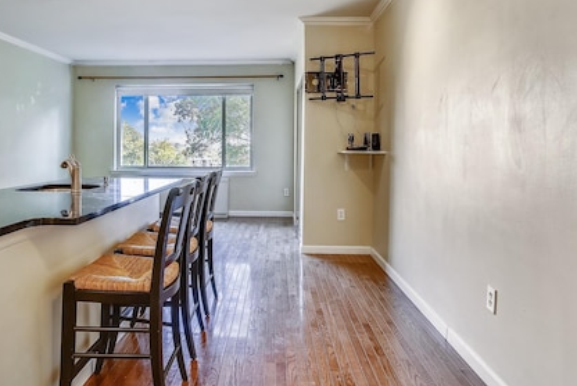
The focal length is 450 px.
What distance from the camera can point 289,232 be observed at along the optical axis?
606cm

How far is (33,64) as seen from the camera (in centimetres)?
572

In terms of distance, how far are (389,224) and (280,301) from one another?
1.35m

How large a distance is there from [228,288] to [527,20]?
2.66 metres

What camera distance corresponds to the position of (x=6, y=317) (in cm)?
140

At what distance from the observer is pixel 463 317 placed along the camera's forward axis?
258cm

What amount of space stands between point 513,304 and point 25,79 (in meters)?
5.95

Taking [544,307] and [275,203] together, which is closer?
[544,307]

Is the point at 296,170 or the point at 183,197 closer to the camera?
the point at 183,197

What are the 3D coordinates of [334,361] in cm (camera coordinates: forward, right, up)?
(244, 23, -86)

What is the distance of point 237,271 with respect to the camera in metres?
4.09

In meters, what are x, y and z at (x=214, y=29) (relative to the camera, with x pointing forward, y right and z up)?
(5.04, -0.86, 1.89)

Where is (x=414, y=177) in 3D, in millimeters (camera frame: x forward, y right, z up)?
(3426, 898, 126)

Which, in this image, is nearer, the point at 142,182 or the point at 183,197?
the point at 183,197

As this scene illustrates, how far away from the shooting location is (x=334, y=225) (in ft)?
15.7

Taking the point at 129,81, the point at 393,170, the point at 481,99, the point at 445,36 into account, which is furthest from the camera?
the point at 129,81

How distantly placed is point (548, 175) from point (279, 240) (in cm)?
392

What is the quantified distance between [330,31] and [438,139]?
2234mm

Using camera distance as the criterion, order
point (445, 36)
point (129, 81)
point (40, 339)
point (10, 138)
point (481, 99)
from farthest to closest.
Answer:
point (129, 81)
point (10, 138)
point (445, 36)
point (481, 99)
point (40, 339)

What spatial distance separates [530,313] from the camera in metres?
1.93

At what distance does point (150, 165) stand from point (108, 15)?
3077 mm

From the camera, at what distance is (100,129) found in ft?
22.7

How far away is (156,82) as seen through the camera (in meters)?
6.90
